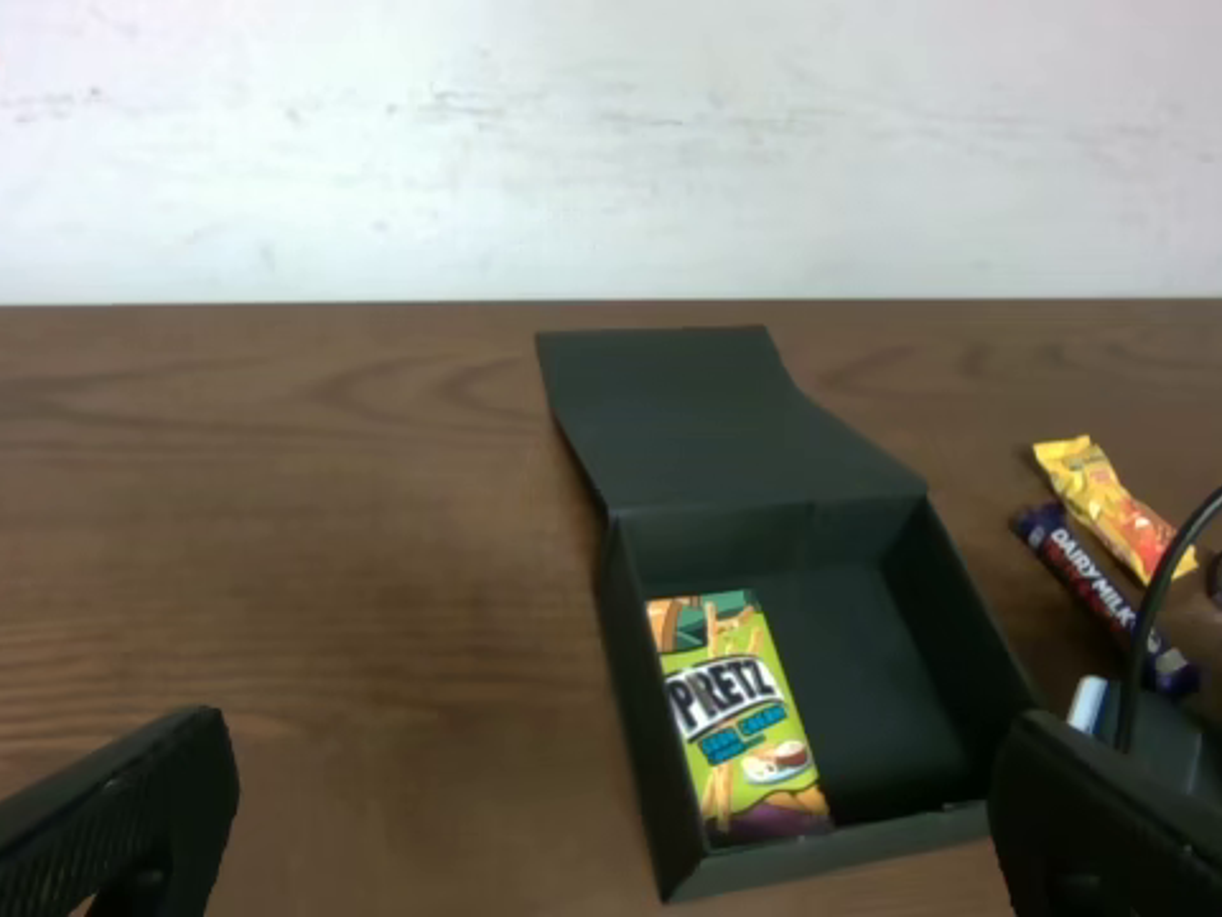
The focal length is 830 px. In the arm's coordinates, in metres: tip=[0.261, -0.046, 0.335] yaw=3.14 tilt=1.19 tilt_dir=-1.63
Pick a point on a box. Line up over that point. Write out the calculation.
Box: at (757, 500)
Where the gripper would land: below the picture
Error right in the picture ≈ 0.129 m
Error up in the picture ≈ 0.268 m
Picture right, in the arm's axes = (cos(yaw), sin(yaw)) = (cos(3.14), sin(3.14)) = (-1.000, 0.002)
Picture up, in the arm's axes = (-sin(yaw), cos(yaw)) = (-0.002, -1.000)
Move = error right × picture right + error up × picture up = 0.129 × (-1.000, 0.002) + 0.268 × (-0.002, -1.000) = (-0.130, -0.268) m
Target = tip + move = (0.261, -0.046) + (-0.130, -0.268) = (0.131, -0.314) m
Length of the move = √((-0.130)² + (-0.268)²) = 0.298 m
Lined up before the move (within 0.02 m)? 0.298 ≥ 0.02, so no
